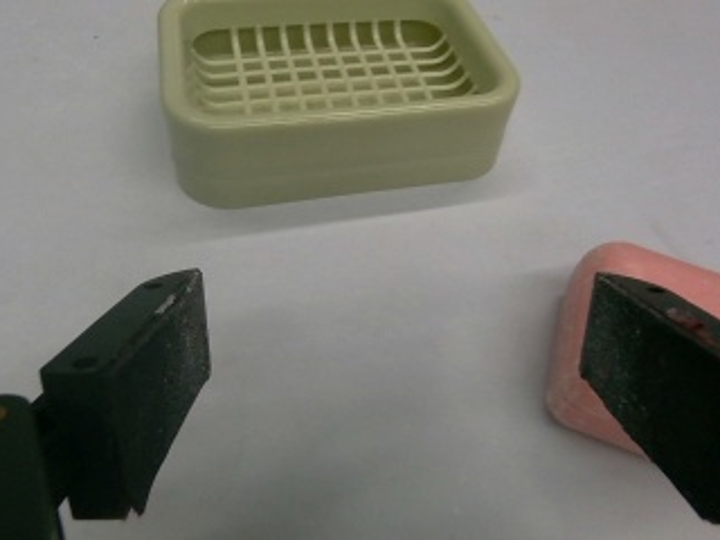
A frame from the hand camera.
> If you stretched a string from the spot at 14,196 straight to the spot at 460,401, how long would it be, in millimeters? A rough figure will do. Use a full sentence.
Between the spot at 14,196 and the spot at 460,401, the distance is 159mm.
> between the spot at 14,196 and the spot at 460,401 which is further from camera
Use a full sentence.
In terms of distance to the camera, between the spot at 14,196 and the spot at 460,401 the larger belongs to the spot at 14,196.
> Would you say the spot at 210,388 or the soap dish located at 334,95 is farther from the camera? Use a full sentence.
Measured from the camera, the farther of the spot at 210,388 and the soap dish located at 334,95 is the soap dish located at 334,95.
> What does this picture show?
Two dark gripper fingers reach over a pale surface, with a green dish with a grid inside it and a pink rounded block nearby.
> the depth at the spot at 547,502, in millimeters? A rough figure will do. Tell me briefly.
Measured from the camera, the spot at 547,502 is 124mm away.
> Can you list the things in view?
A pale green dish with a grid, a pink rounded block, two dark gripper fingers and a whitish surface.
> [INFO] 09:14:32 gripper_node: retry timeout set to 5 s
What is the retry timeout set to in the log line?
5 s
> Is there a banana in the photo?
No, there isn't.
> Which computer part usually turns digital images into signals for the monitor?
The graphics card (GPU).
